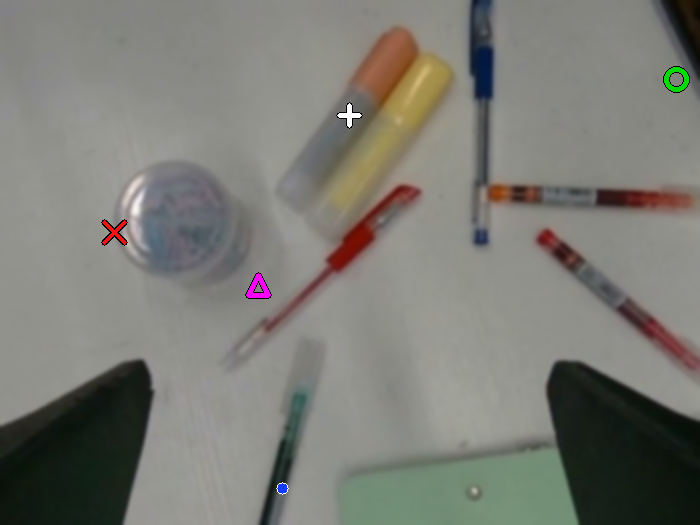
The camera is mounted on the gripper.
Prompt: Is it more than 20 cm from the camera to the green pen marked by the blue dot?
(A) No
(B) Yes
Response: B

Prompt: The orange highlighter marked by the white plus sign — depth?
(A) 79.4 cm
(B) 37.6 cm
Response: B

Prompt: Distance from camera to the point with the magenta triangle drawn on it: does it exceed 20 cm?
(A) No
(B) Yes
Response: B

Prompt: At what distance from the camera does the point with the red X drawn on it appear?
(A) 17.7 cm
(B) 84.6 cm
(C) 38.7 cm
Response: C

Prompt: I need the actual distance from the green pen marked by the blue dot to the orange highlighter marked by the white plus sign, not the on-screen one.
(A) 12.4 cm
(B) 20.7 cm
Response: B

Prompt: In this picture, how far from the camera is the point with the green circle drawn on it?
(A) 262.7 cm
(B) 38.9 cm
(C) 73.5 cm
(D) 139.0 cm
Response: B

